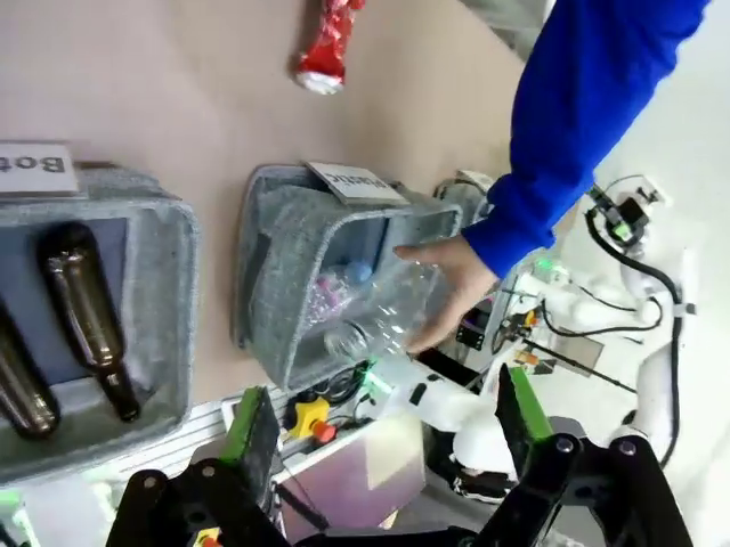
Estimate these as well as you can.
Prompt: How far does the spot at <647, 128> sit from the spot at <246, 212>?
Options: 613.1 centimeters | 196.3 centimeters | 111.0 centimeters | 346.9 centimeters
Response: 346.9 centimeters

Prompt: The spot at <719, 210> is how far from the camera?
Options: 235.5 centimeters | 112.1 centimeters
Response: 235.5 centimeters

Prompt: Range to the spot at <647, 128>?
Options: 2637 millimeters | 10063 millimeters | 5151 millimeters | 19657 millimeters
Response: 2637 millimeters

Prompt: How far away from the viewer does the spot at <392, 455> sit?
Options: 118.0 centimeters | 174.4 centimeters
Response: 118.0 centimeters

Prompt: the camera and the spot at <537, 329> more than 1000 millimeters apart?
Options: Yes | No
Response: Yes

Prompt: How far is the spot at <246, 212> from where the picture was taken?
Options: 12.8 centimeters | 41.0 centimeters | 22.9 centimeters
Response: 41.0 centimeters

